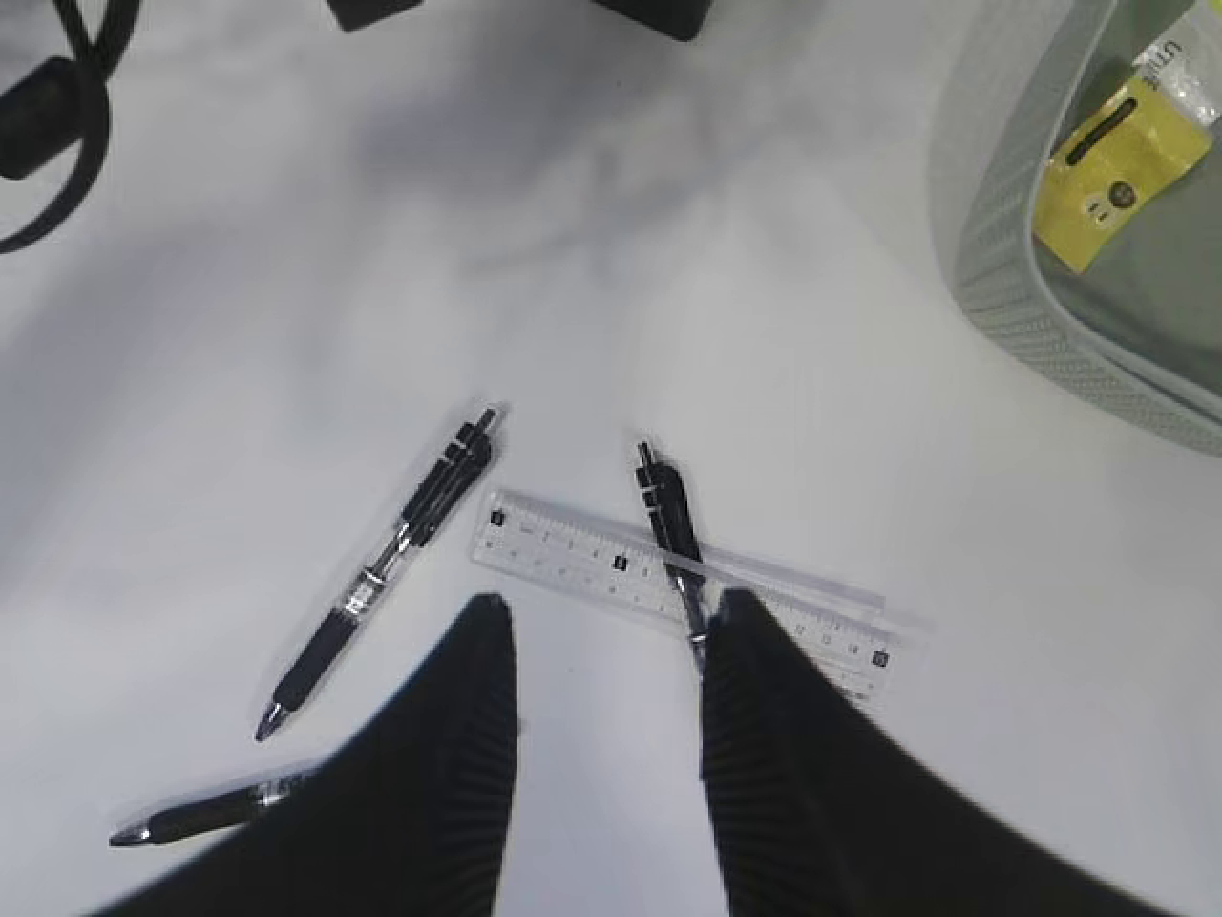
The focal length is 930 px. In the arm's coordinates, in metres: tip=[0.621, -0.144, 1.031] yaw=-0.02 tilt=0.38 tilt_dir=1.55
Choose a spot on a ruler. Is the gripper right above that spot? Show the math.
Ruler: pixel (604, 562)
Going straight down, the gripper lands at: (592, 457)
Gap right in the image ≈ 0.004 m
Gap up in the image ≈ -0.040 m
Image right, in the arm's axes = (cos(yaw), sin(yaw)) = (cos(-0.02), sin(-0.02)) = (1.000, -0.020)
Image up, in the arm's axes = (-sin(yaw), cos(yaw)) = (0.020, 1.000)
Move = gap right × image right + gap up × image up = 0.004 × (1.000, -0.020) + (-0.040) × (0.020, 1.000) = (0.003, -0.040) m
Goal = tip + move = (0.621, -0.144) + (0.003, -0.040) = (0.624, -0.184) m
Distance to move = √(0.003² + (-0.040)²) = 0.040 m
Lined up (within 0.02 m)? 0.040 ≥ 0.02, so no
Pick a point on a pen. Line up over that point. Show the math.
Pen: pixel (464, 459)
Going straight down, the gripper lands at: (592, 457)
Gap right in the image ≈ -0.048 m
Gap up in the image ≈ 0.000 m
Image right, in the arm's axes = (cos(yaw), sin(yaw)) = (cos(-0.02), sin(-0.02)) = (1.000, -0.020)
Image up, in the arm's axes = (-sin(yaw), cos(yaw)) = (0.020, 1.000)
Move = gap right × image right + gap up × image up = -0.048 × (1.000, -0.020) + 0.000 × (0.020, 1.000) = (-0.048, 0.001) m
Goal = tip + move = (0.621, -0.144) + (-0.048, 0.001) = (0.573, -0.143) m
Distance to move = √((-0.048)² + 0.001²) = 0.048 m
Lined up already (within 0.02 m)? 0.048 ≥ 0.02, so no
